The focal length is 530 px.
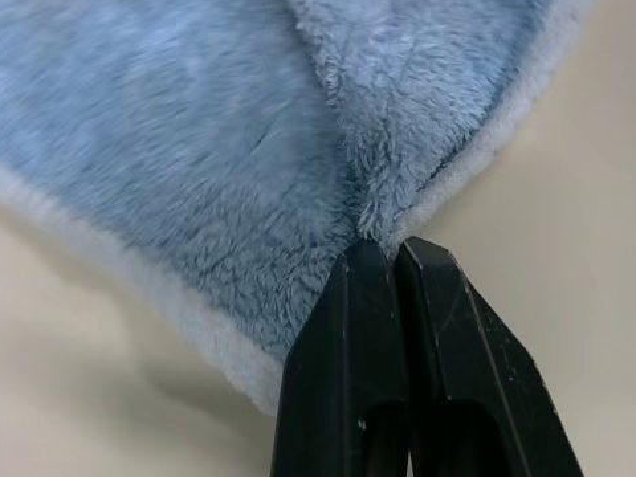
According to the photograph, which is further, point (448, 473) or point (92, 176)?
point (92, 176)

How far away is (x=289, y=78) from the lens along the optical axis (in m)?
0.105

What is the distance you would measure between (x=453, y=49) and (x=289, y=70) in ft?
0.107

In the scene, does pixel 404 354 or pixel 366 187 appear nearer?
pixel 404 354

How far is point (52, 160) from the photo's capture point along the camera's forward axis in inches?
4.45

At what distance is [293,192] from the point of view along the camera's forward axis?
0.328 ft

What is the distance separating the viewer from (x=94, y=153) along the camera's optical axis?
11.1cm

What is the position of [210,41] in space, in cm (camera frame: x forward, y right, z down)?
(11.1, -2.3, -4.2)

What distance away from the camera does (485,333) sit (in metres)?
0.068

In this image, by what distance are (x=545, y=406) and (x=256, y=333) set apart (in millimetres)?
52

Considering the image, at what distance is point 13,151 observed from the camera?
0.381ft

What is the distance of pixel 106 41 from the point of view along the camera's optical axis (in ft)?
0.384

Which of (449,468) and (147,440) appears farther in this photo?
(147,440)

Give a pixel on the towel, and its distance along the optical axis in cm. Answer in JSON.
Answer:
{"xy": [268, 81], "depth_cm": 10.6}

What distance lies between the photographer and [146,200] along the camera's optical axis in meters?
0.106

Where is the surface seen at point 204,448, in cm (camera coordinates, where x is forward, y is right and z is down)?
(9.8, -2.1, 3.9)

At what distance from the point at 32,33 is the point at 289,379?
105mm

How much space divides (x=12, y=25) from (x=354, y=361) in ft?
0.379
